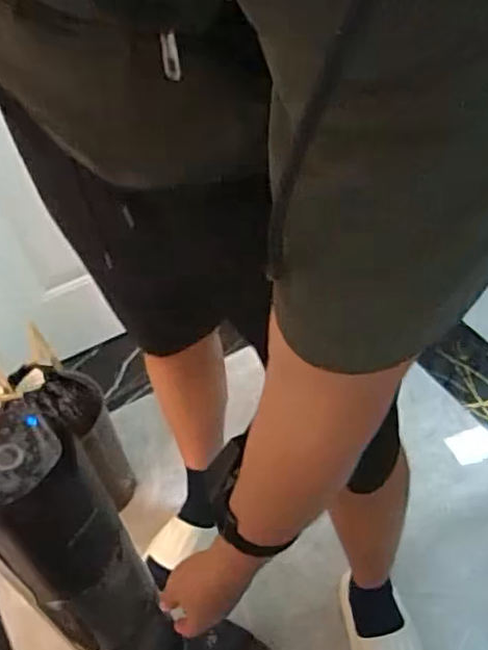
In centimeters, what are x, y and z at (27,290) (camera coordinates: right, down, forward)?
(-49.8, -6.2, 155.0)

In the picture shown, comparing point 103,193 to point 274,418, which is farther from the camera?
point 103,193

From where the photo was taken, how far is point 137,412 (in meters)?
1.443

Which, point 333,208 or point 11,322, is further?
point 11,322

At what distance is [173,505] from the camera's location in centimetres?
133.6

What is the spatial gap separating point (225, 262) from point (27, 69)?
0.725ft

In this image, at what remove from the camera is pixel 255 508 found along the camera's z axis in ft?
1.516

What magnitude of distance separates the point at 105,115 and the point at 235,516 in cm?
30.4

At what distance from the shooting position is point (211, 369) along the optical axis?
0.979 meters

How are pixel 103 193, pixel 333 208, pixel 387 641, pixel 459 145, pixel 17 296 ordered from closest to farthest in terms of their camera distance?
pixel 459 145, pixel 333 208, pixel 103 193, pixel 387 641, pixel 17 296

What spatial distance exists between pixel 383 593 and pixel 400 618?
2.09 inches

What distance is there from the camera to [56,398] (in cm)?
110.9

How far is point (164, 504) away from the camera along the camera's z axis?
4.400 feet

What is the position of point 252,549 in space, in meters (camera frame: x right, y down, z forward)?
(0.006, 0.186, 0.480)

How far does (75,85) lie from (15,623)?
1048 millimetres

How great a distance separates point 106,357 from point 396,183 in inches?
54.14

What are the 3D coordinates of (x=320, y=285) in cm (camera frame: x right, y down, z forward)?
(3.5, -1.6, 28.0)

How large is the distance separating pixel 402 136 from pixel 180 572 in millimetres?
469

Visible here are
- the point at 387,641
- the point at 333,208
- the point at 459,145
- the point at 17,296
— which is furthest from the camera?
the point at 17,296

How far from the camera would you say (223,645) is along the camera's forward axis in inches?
38.85

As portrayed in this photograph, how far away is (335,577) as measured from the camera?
1044 mm

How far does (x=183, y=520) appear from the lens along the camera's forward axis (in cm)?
114.7
